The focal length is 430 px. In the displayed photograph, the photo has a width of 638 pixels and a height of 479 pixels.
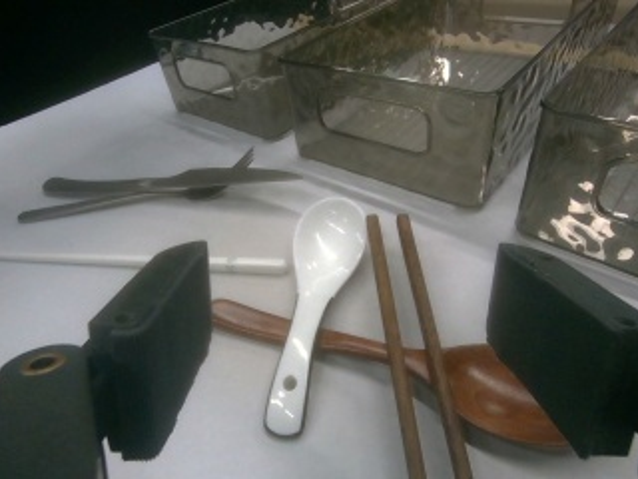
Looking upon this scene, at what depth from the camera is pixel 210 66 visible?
0.361 meters

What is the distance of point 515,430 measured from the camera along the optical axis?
0.155 metres

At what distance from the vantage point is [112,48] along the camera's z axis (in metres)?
0.830

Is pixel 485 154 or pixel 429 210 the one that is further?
pixel 429 210

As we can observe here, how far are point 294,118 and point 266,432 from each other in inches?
8.68

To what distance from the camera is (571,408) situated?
0.078m

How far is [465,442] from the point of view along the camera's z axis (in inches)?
6.55

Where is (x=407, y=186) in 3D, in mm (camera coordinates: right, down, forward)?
(58, -35, 287)

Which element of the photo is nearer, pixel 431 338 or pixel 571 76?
pixel 431 338

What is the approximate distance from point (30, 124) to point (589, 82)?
0.519m

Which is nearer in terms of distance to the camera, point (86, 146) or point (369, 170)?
point (369, 170)

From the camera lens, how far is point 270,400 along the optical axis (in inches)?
7.09

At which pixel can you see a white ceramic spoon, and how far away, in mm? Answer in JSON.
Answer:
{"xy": [314, 290], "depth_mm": 217}

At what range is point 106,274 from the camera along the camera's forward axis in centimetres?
26.7

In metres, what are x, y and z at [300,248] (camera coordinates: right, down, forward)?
(-0.011, 0.005, 0.244)

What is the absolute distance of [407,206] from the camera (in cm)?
28.1

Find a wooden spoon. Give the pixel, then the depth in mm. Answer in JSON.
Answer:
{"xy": [487, 386], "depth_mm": 166}

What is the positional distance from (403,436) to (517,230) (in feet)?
0.485

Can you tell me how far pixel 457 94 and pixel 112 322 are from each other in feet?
0.686
